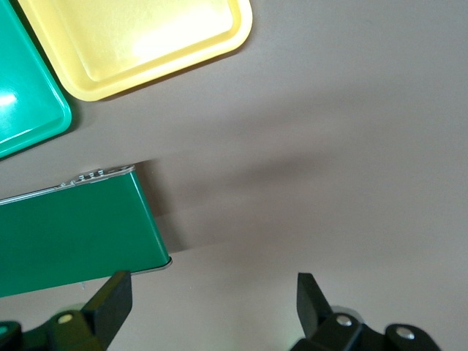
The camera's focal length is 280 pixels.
Operator: What forward distance along the approach axis separates the fingertips from the tray seen at [106, 47]? Tell me briefly.
Robot: 9.6 in forward.
Operator: The gripper needs to line up with the tray seen at [106, 47]; what side-to-side move does that take? Tell me briefly.
Robot: Around 6.4 in to the left.
